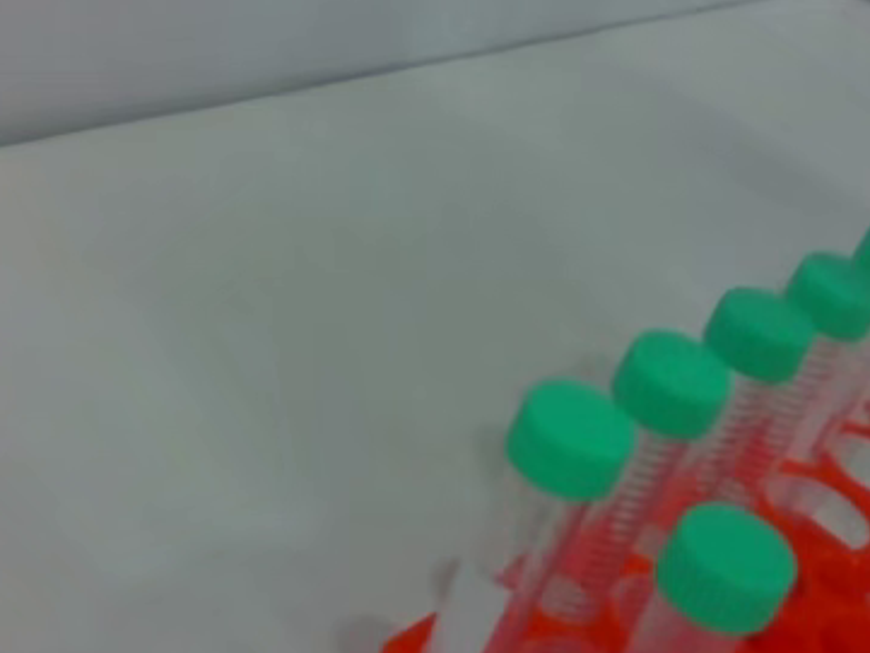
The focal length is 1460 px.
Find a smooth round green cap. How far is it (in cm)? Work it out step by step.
Location: (567, 439)
Edges: (518, 413), (623, 466)
Apparent span = sqrt((623 - 518)^2 + (466 - 413)^2) = 118 px
Real span ≈ 1.9 cm
Distance = focal length * real span / apparent span = 1460 * 1.9 / 118 = 23.5 cm
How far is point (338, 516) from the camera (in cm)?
38.5
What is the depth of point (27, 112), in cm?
48.3
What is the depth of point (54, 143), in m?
0.481
